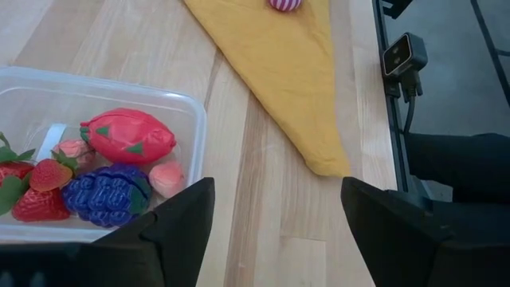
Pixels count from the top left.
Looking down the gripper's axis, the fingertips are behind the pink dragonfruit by 9.2 cm.
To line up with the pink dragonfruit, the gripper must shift left.
